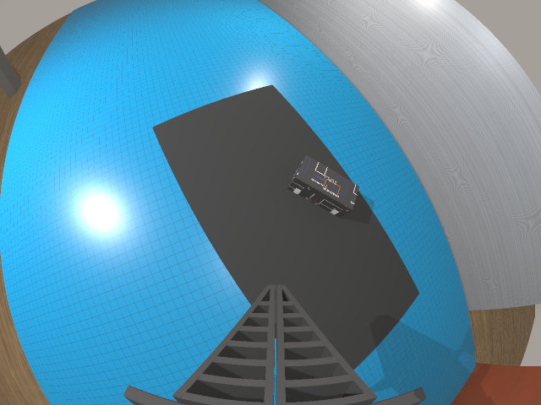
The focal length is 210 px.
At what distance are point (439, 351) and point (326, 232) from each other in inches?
13.99

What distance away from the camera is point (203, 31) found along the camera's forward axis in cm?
38.6

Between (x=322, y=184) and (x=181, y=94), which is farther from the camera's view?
(x=181, y=94)

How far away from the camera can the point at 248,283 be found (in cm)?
23.2

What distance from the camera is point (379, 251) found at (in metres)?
0.284

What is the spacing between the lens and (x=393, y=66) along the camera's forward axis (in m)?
0.506

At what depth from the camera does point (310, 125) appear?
0.335 meters

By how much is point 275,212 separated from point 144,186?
0.571ft

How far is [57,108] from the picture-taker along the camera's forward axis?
24.1 cm

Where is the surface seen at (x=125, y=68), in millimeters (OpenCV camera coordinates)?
(-297, -274, 302)

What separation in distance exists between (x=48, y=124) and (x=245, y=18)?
0.567 m

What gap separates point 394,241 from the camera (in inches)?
11.67

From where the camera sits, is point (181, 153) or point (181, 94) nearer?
point (181, 153)

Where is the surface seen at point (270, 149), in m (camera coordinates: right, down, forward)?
(0.001, -0.076, 0.299)

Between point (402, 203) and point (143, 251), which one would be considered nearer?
point (143, 251)

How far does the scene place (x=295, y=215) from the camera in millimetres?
273

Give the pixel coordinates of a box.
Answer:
[324,187]

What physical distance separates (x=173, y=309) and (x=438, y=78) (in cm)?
77.6
